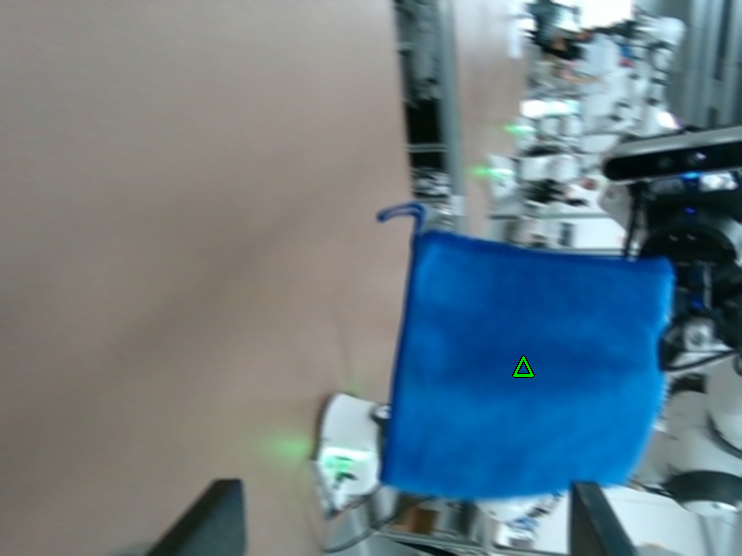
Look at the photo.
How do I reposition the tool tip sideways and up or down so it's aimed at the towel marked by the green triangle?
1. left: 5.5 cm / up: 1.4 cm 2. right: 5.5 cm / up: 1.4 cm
2

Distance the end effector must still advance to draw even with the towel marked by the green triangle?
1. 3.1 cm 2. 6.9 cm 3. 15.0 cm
3

